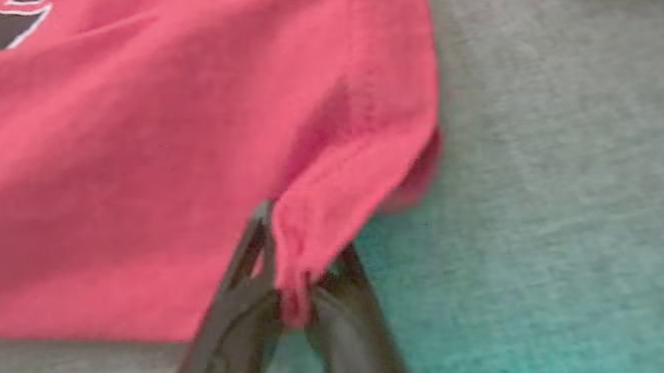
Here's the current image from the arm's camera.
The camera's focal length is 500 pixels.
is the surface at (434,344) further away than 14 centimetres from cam no
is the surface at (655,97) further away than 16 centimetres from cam no
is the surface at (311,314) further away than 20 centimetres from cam no
